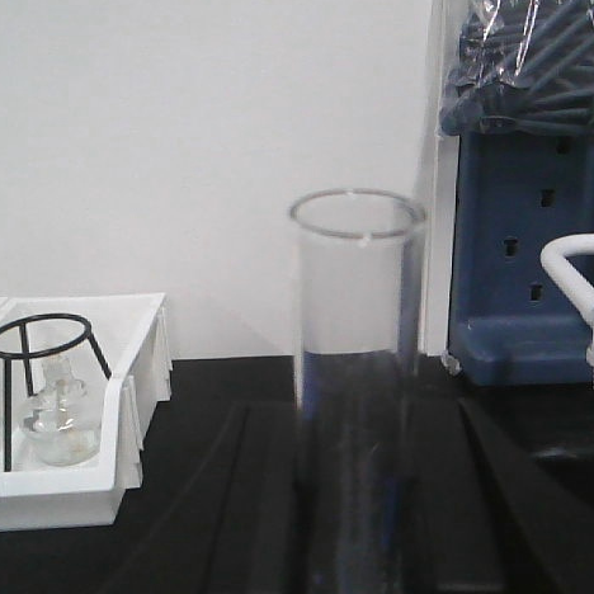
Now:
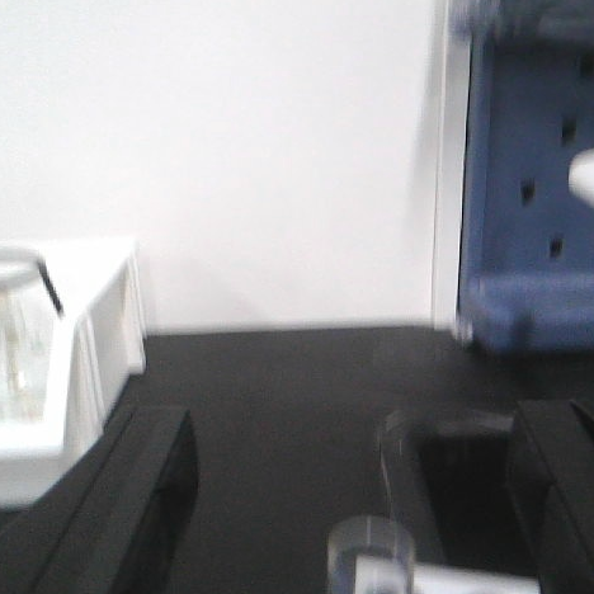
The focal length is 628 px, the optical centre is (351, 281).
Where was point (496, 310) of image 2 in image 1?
[480, 352]
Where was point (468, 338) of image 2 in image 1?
[456, 369]
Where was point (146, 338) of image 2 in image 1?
[171, 368]
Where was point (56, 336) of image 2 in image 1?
[106, 395]
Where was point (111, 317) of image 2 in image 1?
[145, 362]
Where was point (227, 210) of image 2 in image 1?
[243, 255]
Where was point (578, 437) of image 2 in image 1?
on the gripper
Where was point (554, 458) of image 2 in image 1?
on the gripper
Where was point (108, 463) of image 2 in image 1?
on the gripper
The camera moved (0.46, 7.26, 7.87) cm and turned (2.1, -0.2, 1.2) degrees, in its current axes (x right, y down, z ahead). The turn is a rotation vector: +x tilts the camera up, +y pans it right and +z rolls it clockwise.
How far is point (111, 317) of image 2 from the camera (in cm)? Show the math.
Same point in image 1: (145, 362)
Lens distortion: small
Without the rotation = (145, 362) rotated by (-2.1, 0.2, -1.2) degrees = (148, 390)
Shift in y = 390 - 317 = 73 px
Pixels from centre = 390 - 281 = 109 px
Depth = (focal length * move down - pixels from centre * move ahead) / shift = (628 * 7.26 - 109 * 7.87) / 73 = (4559.28 - 857.83) / 73 = 3701.45 / 73 = 50.7 cm
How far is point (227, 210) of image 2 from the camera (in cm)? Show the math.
Same point in image 1: (243, 255)
Lens distortion: small
Without the rotation = (243, 255) rotated by (-2.1, 0.2, -1.2) degrees = (245, 280)
Shift in y = 280 - 210 = 70 px
Pixels from centre = 280 - 281 = -1 px
Depth = (focal length * move down - pixels from centre * move ahead) / shift = (628 * 7.26 - (-1) * 7.87) / 70 = (4559.28 - (-7.87)) / 70 = 4567.15 / 70 = 65.2 cm
